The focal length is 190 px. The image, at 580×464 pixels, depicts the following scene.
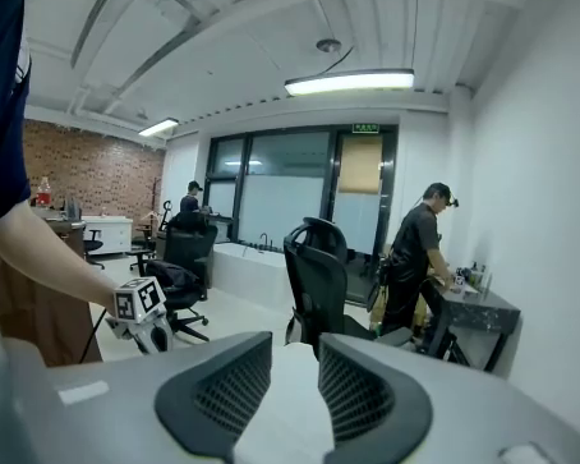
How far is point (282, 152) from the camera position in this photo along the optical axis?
3.12 meters

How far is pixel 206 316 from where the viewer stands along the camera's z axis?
1.92 m

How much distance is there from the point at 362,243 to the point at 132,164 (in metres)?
4.78

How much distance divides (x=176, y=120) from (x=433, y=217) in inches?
140.79

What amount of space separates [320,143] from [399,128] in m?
1.19

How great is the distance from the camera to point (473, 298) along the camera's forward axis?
834 millimetres

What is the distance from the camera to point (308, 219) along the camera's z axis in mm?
820

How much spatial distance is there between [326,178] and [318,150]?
487 mm

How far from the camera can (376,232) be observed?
2.52 meters

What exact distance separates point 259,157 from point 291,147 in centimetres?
64.0

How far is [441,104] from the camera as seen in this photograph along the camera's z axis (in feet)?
5.55

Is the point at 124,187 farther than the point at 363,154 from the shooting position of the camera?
Yes

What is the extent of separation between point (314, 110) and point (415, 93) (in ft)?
4.43

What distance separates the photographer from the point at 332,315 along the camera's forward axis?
64.6 centimetres

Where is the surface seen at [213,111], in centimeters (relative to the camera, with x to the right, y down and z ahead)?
(-141.3, -222.3, 312.8)

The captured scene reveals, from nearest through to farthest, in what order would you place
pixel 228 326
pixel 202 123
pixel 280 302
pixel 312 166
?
1. pixel 228 326
2. pixel 280 302
3. pixel 312 166
4. pixel 202 123

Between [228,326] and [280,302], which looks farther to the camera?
[280,302]

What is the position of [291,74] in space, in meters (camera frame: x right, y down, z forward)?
(0.007, -1.955, 2.019)

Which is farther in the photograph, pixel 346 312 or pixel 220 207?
pixel 220 207

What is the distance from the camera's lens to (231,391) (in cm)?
7.2

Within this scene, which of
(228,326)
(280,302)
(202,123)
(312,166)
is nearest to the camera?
(228,326)

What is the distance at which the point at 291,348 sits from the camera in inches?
16.31

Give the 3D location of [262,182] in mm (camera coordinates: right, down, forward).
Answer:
(-480, -870, 3289)
